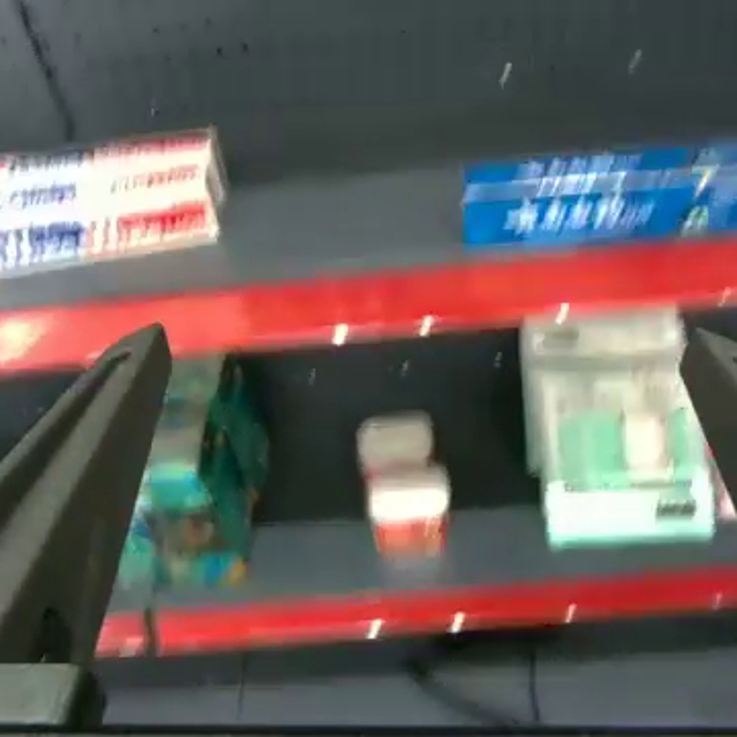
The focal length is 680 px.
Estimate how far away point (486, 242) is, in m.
0.423
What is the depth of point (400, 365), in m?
0.843
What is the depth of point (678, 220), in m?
0.414
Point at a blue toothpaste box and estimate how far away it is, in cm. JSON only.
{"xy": [674, 191], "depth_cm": 40.4}
